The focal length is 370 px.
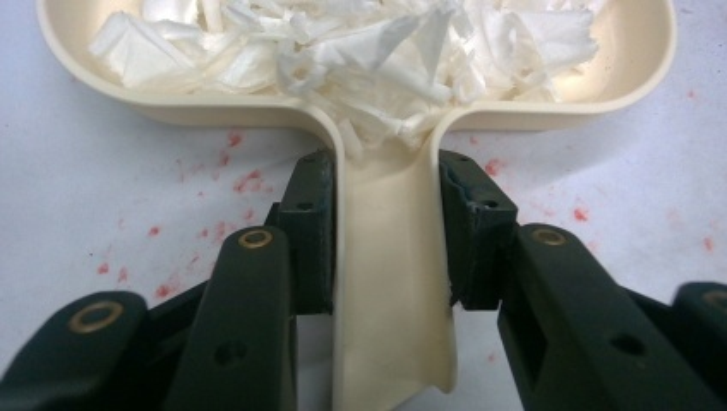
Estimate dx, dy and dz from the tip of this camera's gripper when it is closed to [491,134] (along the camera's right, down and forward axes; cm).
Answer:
(3.6, -1.8, 1.2)

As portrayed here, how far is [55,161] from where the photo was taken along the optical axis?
104 millimetres

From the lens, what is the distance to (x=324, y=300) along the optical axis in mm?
74

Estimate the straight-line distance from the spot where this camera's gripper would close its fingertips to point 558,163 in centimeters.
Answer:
6.1

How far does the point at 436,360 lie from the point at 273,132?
7.7 centimetres

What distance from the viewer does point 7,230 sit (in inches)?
3.93

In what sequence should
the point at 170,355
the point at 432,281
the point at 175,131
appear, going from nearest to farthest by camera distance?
1. the point at 170,355
2. the point at 432,281
3. the point at 175,131

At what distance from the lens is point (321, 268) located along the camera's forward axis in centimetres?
7.1

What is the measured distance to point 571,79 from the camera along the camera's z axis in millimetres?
108

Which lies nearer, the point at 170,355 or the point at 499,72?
the point at 170,355

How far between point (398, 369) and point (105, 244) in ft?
0.281

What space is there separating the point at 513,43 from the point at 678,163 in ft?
0.256

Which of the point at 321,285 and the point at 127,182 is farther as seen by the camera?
the point at 127,182

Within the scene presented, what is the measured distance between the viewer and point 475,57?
0.096m

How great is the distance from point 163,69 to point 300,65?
0.035 meters

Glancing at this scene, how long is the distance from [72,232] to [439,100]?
0.104 meters

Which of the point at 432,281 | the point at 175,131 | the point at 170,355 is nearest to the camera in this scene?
the point at 170,355

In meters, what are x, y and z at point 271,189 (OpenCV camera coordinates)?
(-0.027, -0.005, 0.109)

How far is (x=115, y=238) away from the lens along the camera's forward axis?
0.336ft

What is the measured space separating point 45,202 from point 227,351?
3.61 inches

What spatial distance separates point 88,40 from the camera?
0.092m

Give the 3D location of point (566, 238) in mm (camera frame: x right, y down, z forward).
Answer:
(37, 6, 68)

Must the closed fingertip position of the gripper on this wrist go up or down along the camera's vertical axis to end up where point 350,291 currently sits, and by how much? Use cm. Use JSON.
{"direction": "down", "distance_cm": 2.6}

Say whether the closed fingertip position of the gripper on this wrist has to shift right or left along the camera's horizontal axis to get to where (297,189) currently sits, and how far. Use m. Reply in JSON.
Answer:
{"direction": "left", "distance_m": 0.018}

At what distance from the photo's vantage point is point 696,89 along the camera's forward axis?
132 mm

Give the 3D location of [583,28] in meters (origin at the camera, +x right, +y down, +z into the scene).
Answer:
(0.059, -0.048, 0.099)
